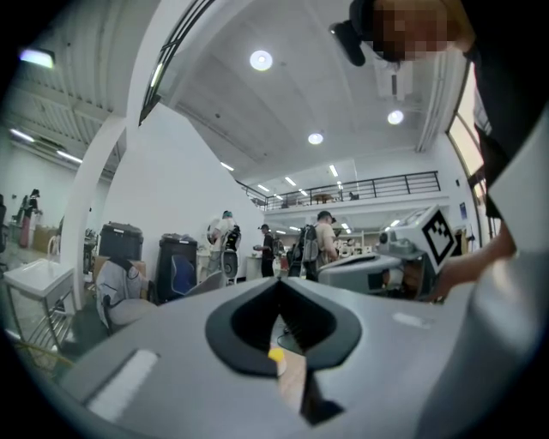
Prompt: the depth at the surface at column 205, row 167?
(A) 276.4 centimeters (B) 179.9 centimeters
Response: (A)

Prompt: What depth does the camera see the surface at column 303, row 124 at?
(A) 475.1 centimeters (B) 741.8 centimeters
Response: (A)

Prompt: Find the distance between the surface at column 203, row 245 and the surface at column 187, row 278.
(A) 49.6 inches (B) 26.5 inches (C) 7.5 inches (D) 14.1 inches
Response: (A)

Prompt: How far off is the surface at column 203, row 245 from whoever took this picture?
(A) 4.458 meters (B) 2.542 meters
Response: (B)

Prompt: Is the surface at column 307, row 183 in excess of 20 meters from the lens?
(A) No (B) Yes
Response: (A)

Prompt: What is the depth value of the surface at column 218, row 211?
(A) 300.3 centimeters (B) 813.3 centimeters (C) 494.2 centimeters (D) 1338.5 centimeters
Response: (A)

